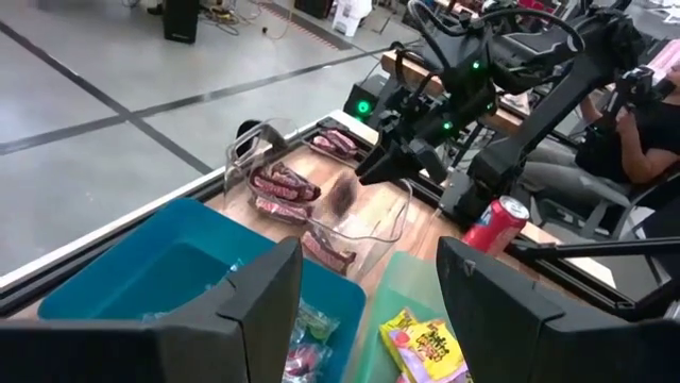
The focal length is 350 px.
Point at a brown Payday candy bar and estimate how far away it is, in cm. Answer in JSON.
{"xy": [336, 260], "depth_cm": 50.0}
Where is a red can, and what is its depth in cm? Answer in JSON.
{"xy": [502, 222], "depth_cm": 57.1}
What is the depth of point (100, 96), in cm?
204.4
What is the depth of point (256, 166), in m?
0.600
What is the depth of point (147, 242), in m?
0.380
